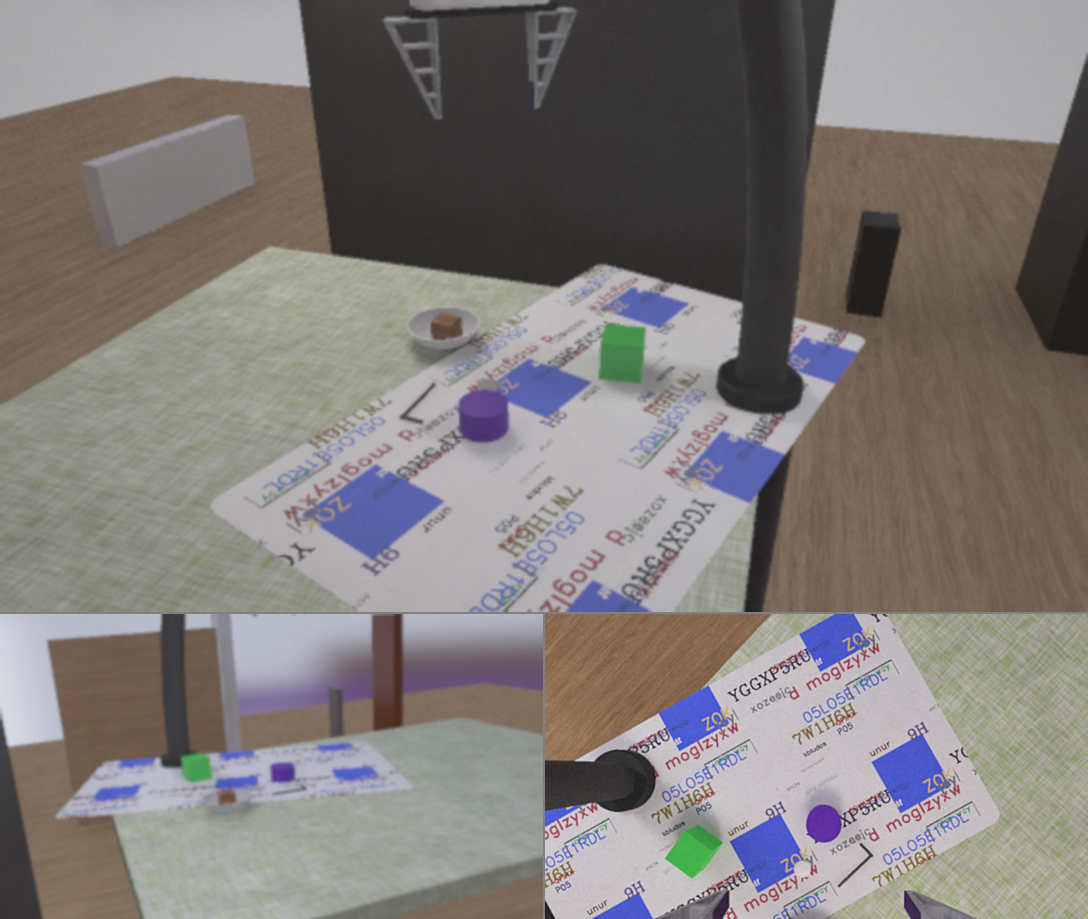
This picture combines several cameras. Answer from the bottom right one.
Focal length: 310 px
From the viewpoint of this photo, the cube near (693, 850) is 16.1 in away.
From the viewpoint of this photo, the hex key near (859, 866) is 17.7 in away.
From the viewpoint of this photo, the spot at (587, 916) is 18.0 in away.
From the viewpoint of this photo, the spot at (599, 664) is 45.9 in away.
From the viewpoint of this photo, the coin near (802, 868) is 17.8 in away.
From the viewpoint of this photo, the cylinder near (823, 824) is 16.7 in away.
